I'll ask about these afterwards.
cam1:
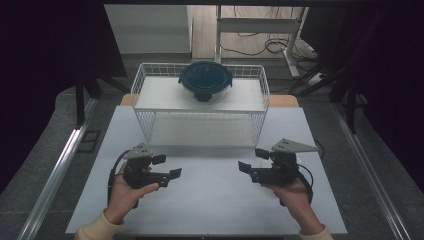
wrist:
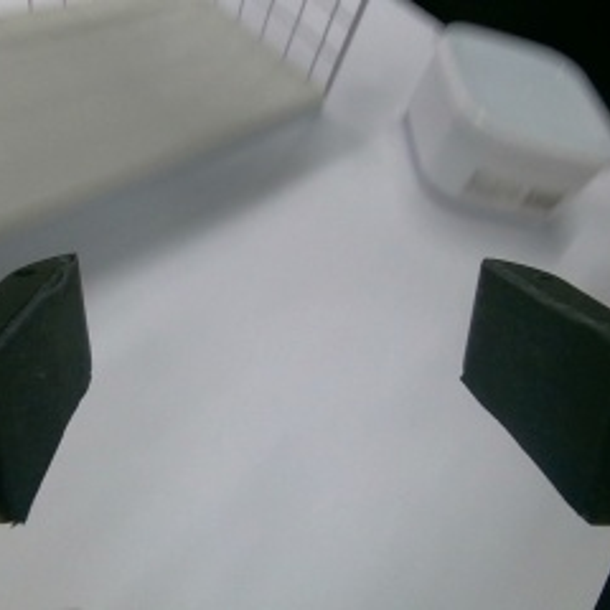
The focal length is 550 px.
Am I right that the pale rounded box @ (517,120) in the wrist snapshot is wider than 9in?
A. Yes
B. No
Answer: B.
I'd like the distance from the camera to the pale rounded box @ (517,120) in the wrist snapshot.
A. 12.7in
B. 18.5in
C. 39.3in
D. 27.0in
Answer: A.
